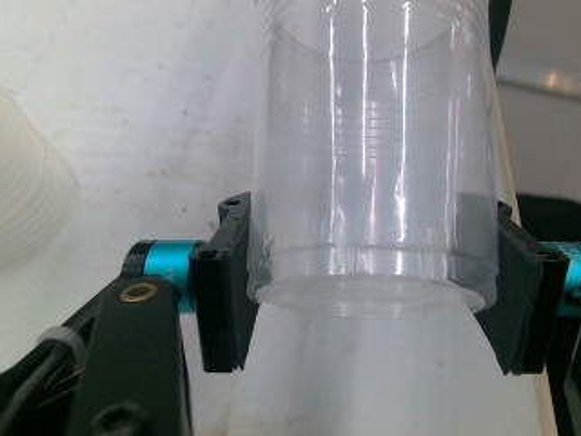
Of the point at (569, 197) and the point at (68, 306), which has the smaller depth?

The point at (68, 306)

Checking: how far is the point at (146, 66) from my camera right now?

Approx. 27.0cm

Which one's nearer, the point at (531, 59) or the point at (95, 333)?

The point at (95, 333)

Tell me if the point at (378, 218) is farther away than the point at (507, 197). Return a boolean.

False

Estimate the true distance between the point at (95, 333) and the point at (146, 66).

Approx. 24.6cm

